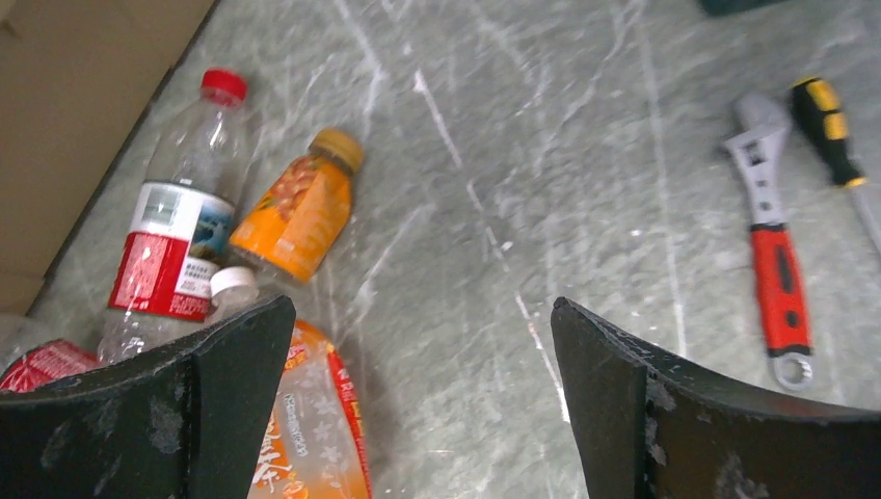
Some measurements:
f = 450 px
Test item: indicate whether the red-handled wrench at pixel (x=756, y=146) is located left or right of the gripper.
right
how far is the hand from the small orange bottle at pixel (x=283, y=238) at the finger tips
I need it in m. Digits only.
0.184
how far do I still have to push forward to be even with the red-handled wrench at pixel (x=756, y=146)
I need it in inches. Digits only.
9.4
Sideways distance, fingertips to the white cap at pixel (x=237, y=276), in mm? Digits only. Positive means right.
-138
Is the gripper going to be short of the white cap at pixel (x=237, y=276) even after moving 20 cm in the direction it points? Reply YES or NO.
NO
